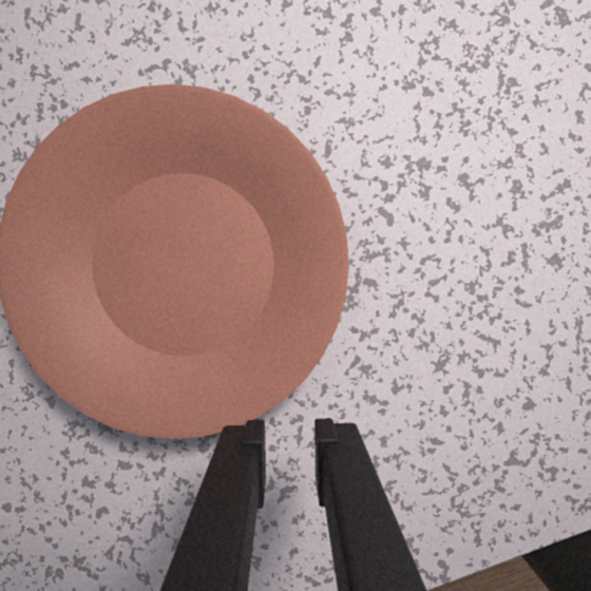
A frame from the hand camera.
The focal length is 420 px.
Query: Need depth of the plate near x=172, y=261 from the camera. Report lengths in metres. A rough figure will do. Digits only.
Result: 0.21
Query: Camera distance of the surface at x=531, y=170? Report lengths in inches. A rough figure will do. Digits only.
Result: 8
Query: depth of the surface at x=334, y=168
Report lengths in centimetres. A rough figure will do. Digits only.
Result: 21
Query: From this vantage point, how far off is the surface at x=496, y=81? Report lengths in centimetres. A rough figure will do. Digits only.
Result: 21
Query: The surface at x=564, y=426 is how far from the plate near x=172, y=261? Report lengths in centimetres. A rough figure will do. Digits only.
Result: 22
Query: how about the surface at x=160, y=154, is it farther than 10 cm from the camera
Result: Yes
